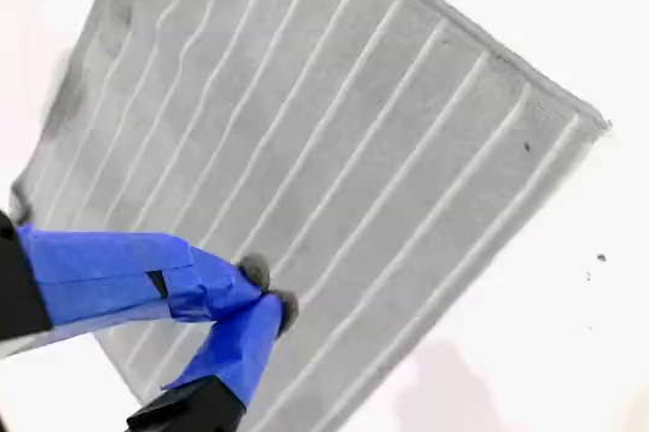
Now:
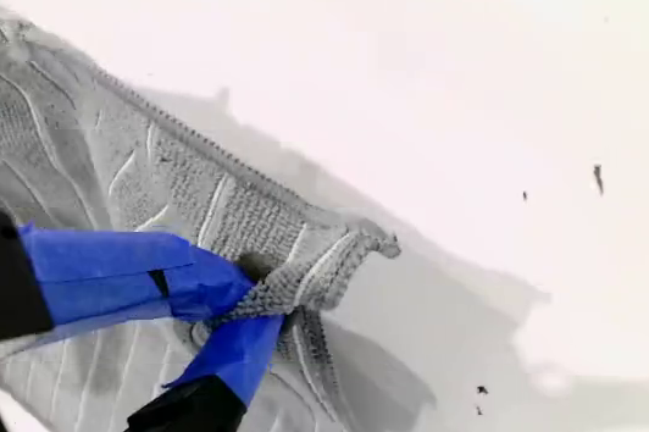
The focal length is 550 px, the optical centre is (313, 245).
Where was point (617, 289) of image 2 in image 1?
out of view
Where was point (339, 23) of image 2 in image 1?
out of view
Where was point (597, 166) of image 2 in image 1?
out of view
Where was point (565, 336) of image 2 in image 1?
out of view
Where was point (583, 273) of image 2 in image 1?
out of view
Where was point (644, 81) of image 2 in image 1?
out of view
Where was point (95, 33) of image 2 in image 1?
out of view
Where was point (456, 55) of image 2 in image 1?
out of view
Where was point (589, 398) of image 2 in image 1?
out of view
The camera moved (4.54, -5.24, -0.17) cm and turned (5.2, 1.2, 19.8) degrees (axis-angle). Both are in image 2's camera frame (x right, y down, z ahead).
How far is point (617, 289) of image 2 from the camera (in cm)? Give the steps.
Same point in image 1: out of view, so can't triangulate
Depth ≈ 18.9 cm
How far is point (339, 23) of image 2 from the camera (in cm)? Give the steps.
Same point in image 1: out of view, so can't triangulate
Depth ≈ 21.8 cm
